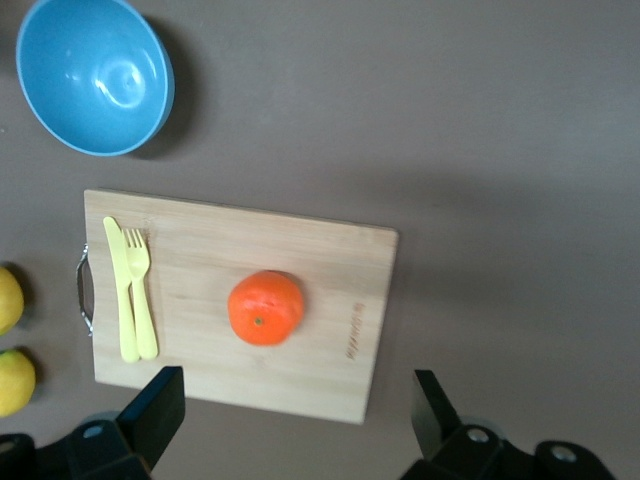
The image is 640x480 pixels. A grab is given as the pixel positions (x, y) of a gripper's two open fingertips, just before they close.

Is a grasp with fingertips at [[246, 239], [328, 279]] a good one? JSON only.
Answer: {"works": false, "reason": "misses"}

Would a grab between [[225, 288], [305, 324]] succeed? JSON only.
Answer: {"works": true}

